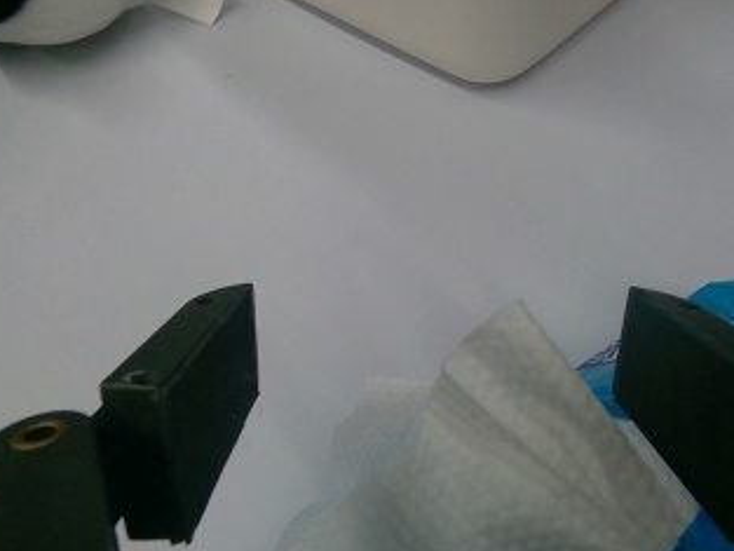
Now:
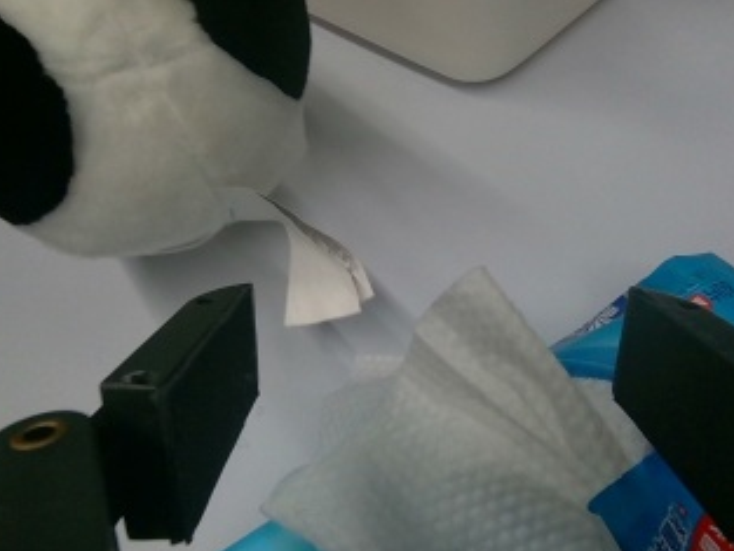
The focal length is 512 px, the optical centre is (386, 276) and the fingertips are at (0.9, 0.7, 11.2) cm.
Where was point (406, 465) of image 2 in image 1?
[434, 515]
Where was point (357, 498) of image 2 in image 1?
[380, 549]
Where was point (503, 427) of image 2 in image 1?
[542, 477]
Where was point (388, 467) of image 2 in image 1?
[413, 516]
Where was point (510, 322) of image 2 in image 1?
[552, 364]
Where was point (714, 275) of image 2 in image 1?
out of view
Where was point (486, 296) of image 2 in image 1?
[525, 334]
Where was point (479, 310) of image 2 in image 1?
[517, 349]
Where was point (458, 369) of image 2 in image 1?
[492, 411]
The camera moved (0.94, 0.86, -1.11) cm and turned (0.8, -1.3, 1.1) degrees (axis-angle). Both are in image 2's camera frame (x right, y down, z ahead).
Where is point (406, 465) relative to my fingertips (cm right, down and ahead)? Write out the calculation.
Match in image 1: (434, 515)
Lens distortion: small
Corrected for the turn = (434, 515) rotated by (-0.8, 1.3, -1.1) degrees = (451, 523)
Parallax in y = 523 − 465 = 58 px
Pixels from centre = 523 − 276 = 247 px
Depth = (focal length × move down − pixels from centre × move ahead) ÷ parallax = (512 × 0.86 − 247 × (-1.11)) ÷ 58 = (440.32 − (-274.17)) ÷ 58 = 714.49 ÷ 58 = 12.3 cm
Right of the camera = (x − centre x) × depth ÷ focal length = (406 − 386) × 12.3 ÷ 512 = 0.5 cm
Down from the camera = (y − centre y) × depth ÷ focal length = (465 − 276) × 12.3 ÷ 512 = 4.5 cm
Offset = (right, down, depth) − fingertips = (0.5, 4.5, 12.3) − (0.9, 0.7, 11.2) = (-0.4, 3.8, 1.1) cm
Between the fingers? no
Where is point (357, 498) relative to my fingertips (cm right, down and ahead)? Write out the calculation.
Match in image 1: (380, 549)
Lens distortion: small
Corrected for the turn = (380, 549) rotated by (-0.8, 1.3, -1.1) degrees = (397, 558)
Parallax in y = 558 − 498 = 60 px
Pixels from centre = 558 − 276 = 282 px
Depth = (focal length × move down − pixels from centre × move ahead) ÷ parallax = (512 × 0.86 − 282 × (-1.11)) ÷ 60 = (440.32 − (-313.02)) ÷ 60 = 753.34 ÷ 60 = 12.6 cm
Right of the camera = (x − centre x) × depth ÷ focal length = (357 − 386) × 12.6 ÷ 512 = -0.7 cm
Down from the camera = (y − centre y) × depth ÷ focal length = (498 − 276) × 12.6 ÷ 512 = 5.5 cm
Offset = (right, down, depth) − fingertips = (-0.7, 5.5, 12.6) − (0.9, 0.7, 11.2) = (-1.6, 4.8, 1.4) cm
Between the fingers? no
